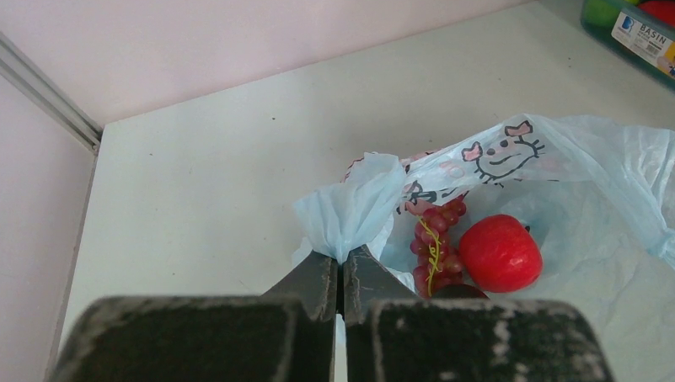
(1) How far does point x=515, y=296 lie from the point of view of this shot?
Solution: About 36.9 centimeters.
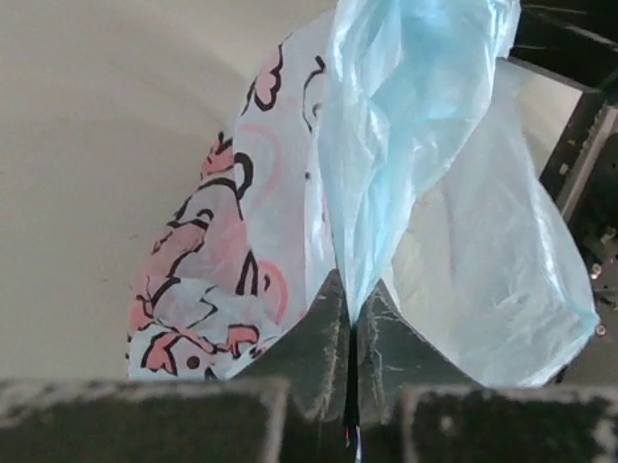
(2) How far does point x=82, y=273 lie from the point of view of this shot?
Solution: About 39.8 centimeters.
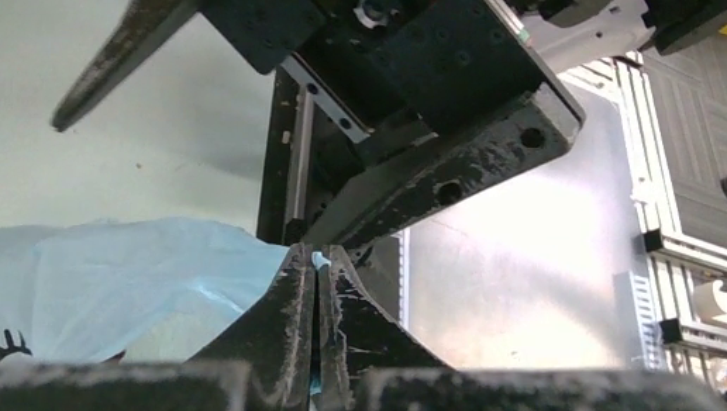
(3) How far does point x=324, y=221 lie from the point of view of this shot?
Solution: About 22.9 centimeters.
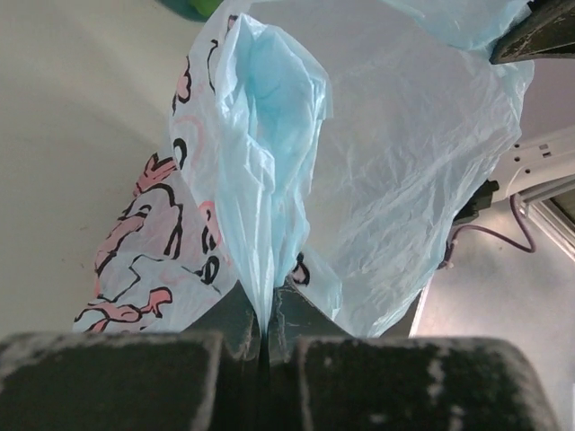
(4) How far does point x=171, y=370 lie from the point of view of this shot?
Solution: About 3.2 centimeters.
